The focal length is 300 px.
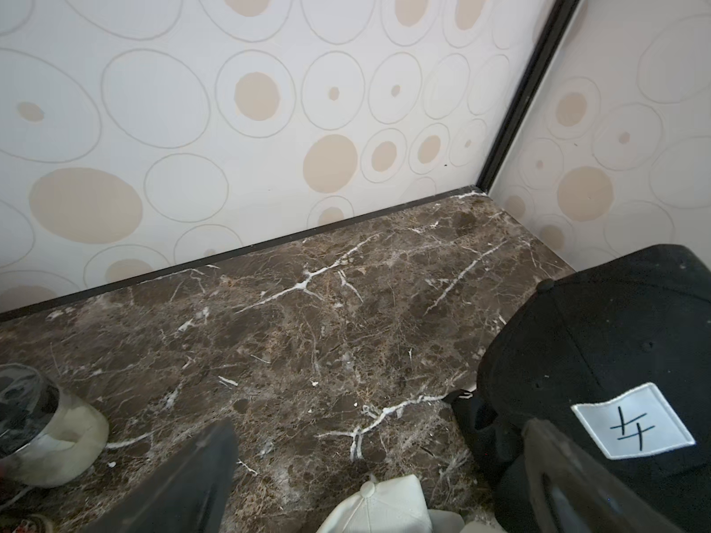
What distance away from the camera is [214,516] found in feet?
0.286

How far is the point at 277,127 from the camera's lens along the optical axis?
45.1 centimetres

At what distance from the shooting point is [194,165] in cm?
43.3

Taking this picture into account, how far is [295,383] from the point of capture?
1.243ft

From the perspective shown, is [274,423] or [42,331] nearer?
[274,423]

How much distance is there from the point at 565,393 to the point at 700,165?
51.1 centimetres

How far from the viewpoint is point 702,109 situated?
40.5 cm

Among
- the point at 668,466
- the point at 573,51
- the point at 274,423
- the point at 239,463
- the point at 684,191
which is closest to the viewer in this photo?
the point at 668,466

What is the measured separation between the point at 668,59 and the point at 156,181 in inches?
30.55

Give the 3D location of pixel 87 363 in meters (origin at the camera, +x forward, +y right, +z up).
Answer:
(0.377, -0.314, -0.107)

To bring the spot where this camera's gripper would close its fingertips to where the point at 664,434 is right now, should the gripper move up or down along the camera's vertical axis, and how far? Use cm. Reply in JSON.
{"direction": "down", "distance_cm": 4.3}

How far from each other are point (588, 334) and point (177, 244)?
53.6 cm

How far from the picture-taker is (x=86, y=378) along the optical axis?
1.202 ft

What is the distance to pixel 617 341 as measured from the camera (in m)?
0.173

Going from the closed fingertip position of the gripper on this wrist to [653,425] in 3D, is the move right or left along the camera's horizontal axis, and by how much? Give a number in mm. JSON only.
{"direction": "right", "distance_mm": 170}

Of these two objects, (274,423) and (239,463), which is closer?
(239,463)

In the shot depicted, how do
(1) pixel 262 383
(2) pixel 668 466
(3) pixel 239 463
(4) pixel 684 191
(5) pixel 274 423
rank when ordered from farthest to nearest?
1. (4) pixel 684 191
2. (1) pixel 262 383
3. (5) pixel 274 423
4. (3) pixel 239 463
5. (2) pixel 668 466

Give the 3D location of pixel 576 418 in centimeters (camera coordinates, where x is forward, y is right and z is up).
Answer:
(18.9, 14.9, -9.5)

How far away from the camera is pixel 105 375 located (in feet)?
1.213

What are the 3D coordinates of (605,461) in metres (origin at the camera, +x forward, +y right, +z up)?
(0.185, 0.165, -0.121)

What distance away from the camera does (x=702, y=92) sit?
402 millimetres

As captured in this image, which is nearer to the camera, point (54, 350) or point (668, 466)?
point (668, 466)

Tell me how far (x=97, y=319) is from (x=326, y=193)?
1.227ft

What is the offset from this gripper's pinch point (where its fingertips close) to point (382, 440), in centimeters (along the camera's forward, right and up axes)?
(25.1, 2.6, -14.0)

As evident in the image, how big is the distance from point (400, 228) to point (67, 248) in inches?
19.62

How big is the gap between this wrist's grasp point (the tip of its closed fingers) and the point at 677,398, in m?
0.188

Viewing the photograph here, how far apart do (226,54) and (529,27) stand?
53.3 cm
